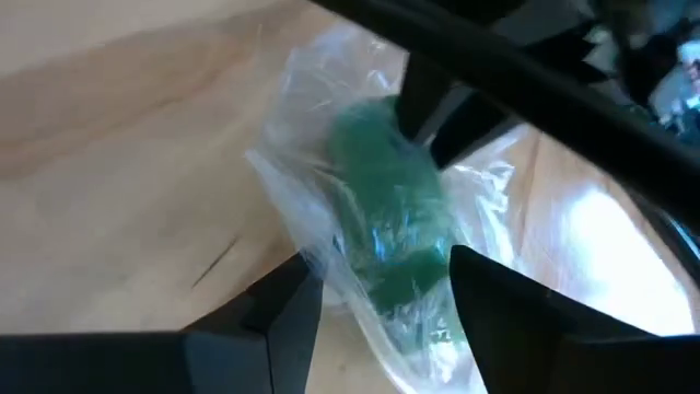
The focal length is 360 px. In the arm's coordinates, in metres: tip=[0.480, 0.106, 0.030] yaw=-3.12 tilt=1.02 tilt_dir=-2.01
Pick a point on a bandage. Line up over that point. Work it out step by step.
Bandage: at (389, 219)
Where the gripper would land: (349, 275)
Gap right in the image ≈ 0.009 m
Gap up in the image ≈ 0.020 m
Image right, in the arm's axes = (cos(yaw), sin(yaw)) = (cos(-3.12), sin(-3.12)) = (-1.000, -0.022)
Image up, in the arm's axes = (-sin(yaw), cos(yaw)) = (0.022, -1.000)
Move = gap right × image right + gap up × image up = 0.009 × (-1.000, -0.022) + 0.020 × (0.022, -1.000) = (-0.009, -0.020) m
New position = tip + move = (0.480, 0.106) + (-0.009, -0.020) = (0.471, 0.086) m
Distance to move = √((-0.009)² + (-0.020)²) = 0.022 m
Already lined up (within 0.02 m)? 0.022 ≥ 0.02, so no
